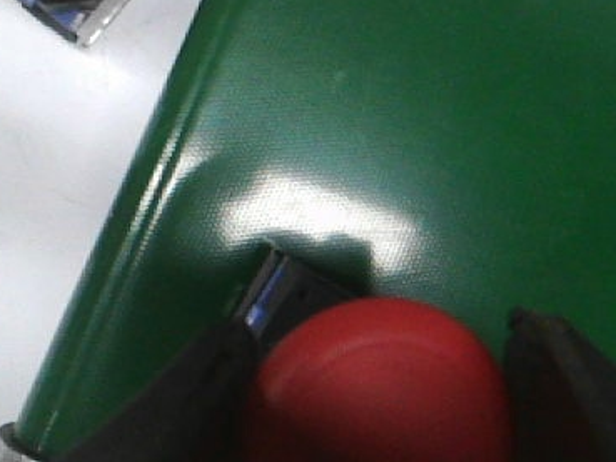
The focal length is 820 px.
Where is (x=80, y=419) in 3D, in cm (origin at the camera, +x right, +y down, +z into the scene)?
(-4.7, 3.9, 17.7)

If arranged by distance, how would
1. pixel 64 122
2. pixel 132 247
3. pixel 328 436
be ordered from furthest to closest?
pixel 64 122 → pixel 132 247 → pixel 328 436

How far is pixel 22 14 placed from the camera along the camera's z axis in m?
0.239

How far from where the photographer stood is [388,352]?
0.115 m

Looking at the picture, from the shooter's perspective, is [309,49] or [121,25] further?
[121,25]

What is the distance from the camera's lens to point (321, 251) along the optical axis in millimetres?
183

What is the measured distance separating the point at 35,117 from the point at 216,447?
16.1 centimetres

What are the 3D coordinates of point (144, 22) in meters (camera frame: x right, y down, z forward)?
(-0.048, -0.061, 0.243)

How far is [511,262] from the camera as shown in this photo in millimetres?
189

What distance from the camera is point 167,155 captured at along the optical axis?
0.588ft

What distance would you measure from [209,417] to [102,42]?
16.7 cm

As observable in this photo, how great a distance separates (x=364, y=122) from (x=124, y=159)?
9.0 cm

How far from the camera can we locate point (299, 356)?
4.59 inches

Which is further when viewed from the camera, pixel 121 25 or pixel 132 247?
pixel 121 25

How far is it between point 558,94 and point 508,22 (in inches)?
0.82

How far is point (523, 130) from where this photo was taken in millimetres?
188

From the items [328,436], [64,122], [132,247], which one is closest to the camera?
[328,436]

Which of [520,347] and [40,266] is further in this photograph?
[40,266]

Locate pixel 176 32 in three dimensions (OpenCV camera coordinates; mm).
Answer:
(-39, -59, 244)

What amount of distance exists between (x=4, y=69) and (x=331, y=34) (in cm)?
10.8

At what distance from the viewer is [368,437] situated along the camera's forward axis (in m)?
0.113

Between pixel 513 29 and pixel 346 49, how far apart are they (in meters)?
0.040

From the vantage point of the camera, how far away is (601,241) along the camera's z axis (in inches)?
7.53
